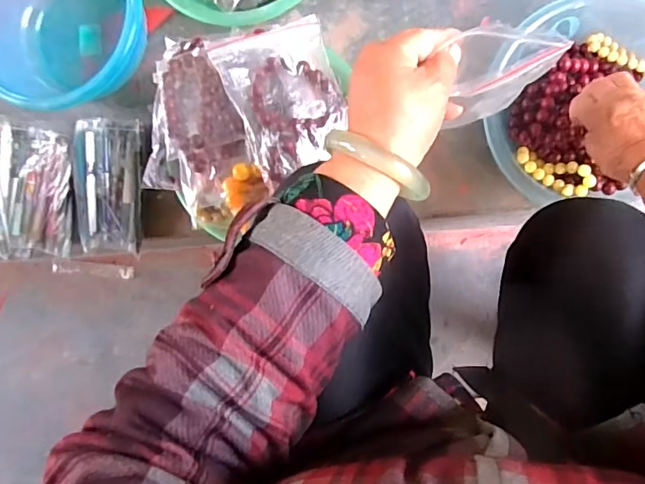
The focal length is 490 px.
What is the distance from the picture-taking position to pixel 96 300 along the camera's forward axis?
2.951ft

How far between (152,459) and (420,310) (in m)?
0.238

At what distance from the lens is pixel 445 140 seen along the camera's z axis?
574mm

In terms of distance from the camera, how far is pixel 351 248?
0.291m

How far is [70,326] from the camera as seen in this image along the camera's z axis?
3.097ft

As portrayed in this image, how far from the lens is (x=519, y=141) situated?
0.541 m

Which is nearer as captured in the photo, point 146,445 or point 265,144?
point 146,445

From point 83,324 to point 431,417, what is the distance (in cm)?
76.0

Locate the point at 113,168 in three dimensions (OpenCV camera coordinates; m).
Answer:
(-0.251, -0.090, 0.647)

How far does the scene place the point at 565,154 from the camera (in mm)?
528

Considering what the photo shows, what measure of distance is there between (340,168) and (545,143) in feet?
1.072

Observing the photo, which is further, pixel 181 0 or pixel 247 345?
pixel 181 0

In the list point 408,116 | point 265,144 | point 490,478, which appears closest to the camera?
point 490,478

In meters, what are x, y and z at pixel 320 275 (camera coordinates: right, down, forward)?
(0.000, 0.019, 0.285)

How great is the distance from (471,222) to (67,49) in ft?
1.861

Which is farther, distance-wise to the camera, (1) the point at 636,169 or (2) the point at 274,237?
(1) the point at 636,169

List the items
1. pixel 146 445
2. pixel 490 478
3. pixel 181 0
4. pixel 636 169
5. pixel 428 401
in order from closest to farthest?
pixel 490 478
pixel 146 445
pixel 428 401
pixel 636 169
pixel 181 0

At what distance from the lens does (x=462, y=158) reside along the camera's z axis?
1.894 ft

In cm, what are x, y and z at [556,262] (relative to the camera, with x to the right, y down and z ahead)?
(17.7, 1.6, 35.1)

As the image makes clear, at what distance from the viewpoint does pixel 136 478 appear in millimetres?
250

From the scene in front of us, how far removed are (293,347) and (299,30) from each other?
1.169ft

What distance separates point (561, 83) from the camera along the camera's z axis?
51.5 centimetres

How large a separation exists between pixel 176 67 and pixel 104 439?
1.275ft
